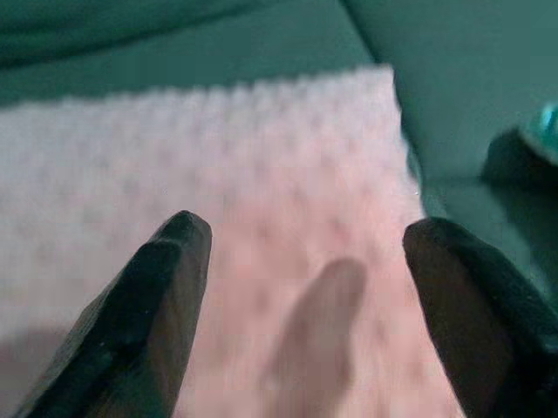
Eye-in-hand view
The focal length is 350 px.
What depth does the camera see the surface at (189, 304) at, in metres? Maybe 0.082 m.
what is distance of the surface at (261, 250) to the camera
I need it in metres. Estimated at 0.130 m.
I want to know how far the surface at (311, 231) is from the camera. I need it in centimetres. Roughly 13.4 cm.
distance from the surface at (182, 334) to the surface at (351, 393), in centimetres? Around 5.9 cm.
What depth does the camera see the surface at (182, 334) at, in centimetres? The surface at (182, 334) sits about 7.6 cm away.
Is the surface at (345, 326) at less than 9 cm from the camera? no
